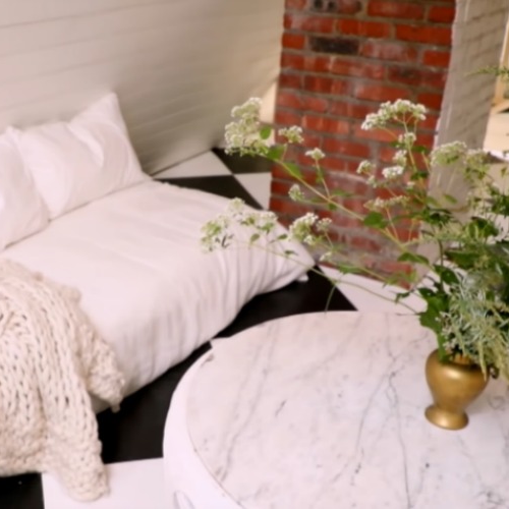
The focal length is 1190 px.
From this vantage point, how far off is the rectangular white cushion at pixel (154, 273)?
The depth is 3.36 metres.
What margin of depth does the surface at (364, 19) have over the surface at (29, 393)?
The surface at (364, 19) is farther by 0.83 metres.
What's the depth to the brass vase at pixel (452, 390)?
Roughly 2.43 metres from the viewpoint.
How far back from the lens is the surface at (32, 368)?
Close to 2.89 metres.
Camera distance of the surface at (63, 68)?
The depth is 3.88 metres.
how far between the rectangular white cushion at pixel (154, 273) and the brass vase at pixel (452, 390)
Approximately 1.12 metres.
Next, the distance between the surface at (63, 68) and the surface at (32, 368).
Best guess: 1.32 metres.
